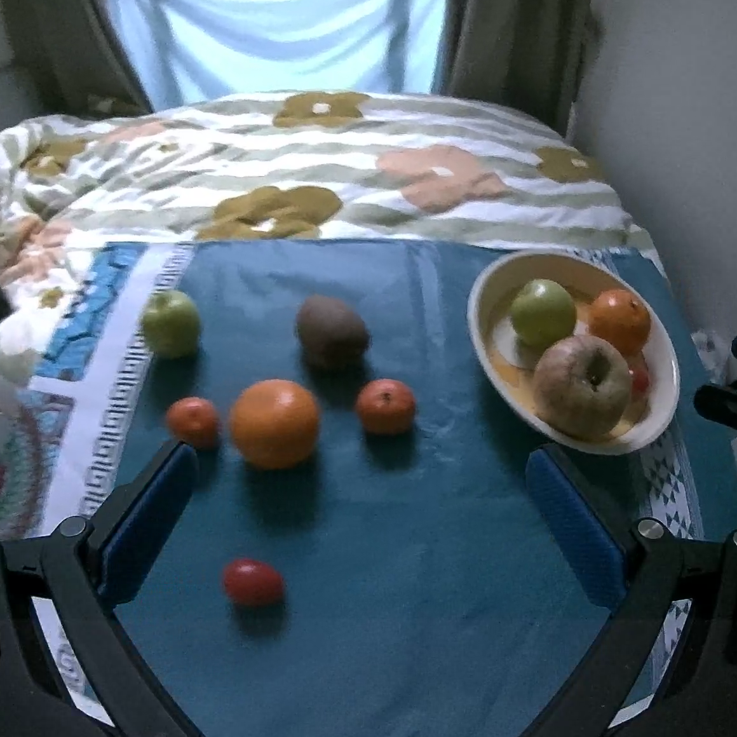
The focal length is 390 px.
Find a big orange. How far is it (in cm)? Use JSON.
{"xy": [274, 424], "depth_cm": 21.4}
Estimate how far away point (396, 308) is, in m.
0.329
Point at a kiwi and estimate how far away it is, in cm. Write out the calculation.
Location: (331, 331)
Endpoints: (333, 297), (333, 372)
Size in the image = 372 − 297 = 75 px
Real size ≈ 5.6 cm
Depth = focal length × real size ÷ size in the image = 390 × 5.6 ÷ 75 = 29.1 cm
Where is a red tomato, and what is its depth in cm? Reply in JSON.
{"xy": [252, 582], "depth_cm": 17.5}
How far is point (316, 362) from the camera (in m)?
0.276
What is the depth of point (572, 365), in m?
0.218
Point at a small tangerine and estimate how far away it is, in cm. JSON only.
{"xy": [193, 422], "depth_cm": 22.8}
